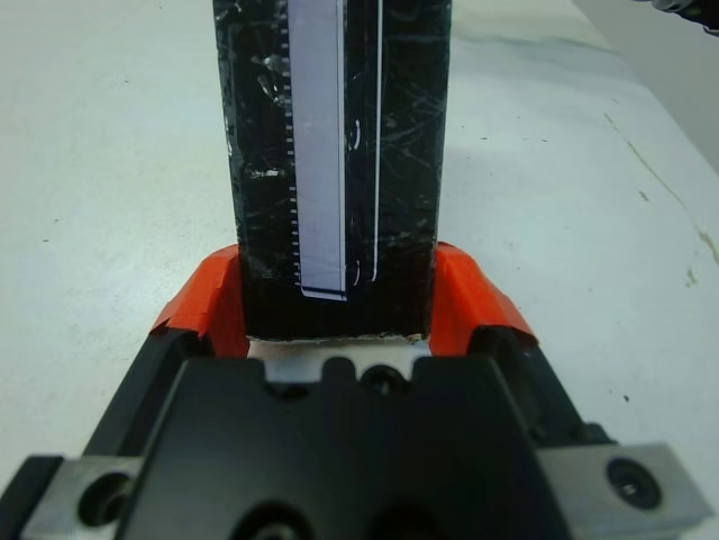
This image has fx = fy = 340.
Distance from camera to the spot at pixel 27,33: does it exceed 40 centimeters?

no

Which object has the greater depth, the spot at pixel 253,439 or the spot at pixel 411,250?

Out of the spot at pixel 253,439 and the spot at pixel 411,250, the one further from the camera is the spot at pixel 411,250.

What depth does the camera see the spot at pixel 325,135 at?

The camera is separated from the spot at pixel 325,135 by 9.0 centimeters.

